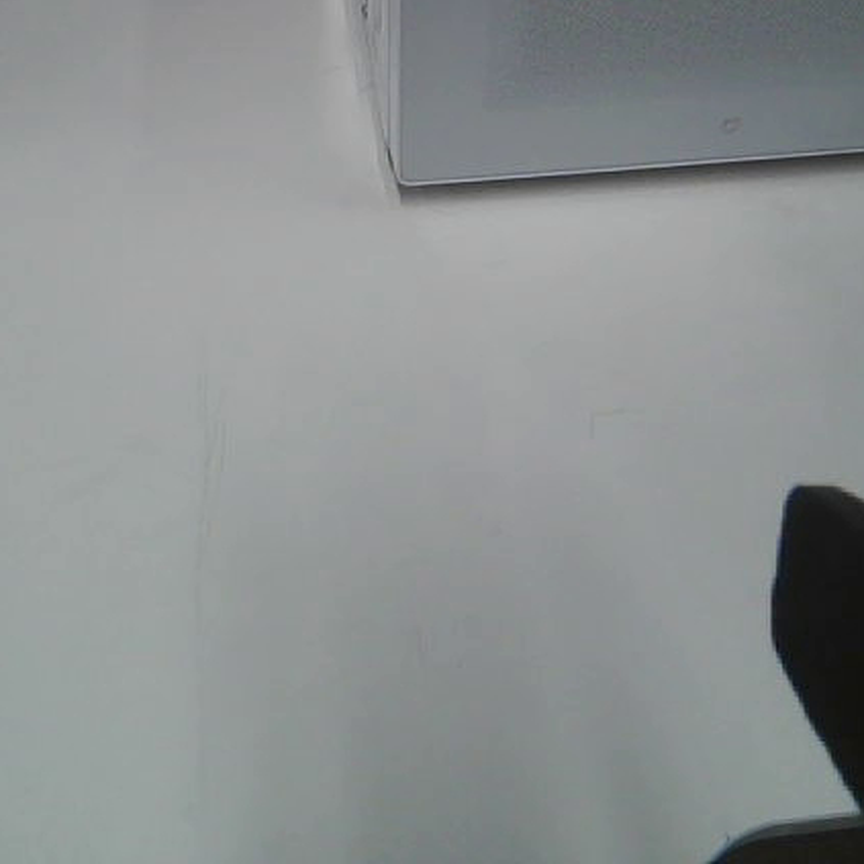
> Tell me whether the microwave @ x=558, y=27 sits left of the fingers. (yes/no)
no
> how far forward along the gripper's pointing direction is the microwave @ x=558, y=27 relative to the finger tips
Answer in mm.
roughly 388 millimeters
